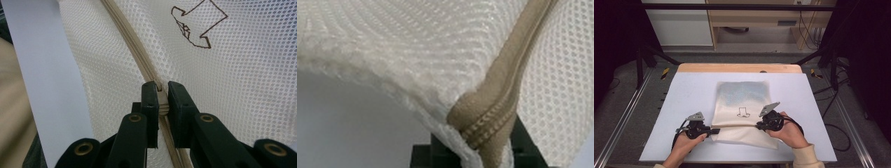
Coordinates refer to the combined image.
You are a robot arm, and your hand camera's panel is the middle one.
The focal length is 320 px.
* **pixel [504, 72] camera distance:** 85 mm.
* **pixel [441, 86] → pixel [504, 72] length:** 21 mm.
* **estimated depth of pixel [345, 115]:** 130 mm.
* **pixel [407, 137] z distance from camera:** 131 mm.
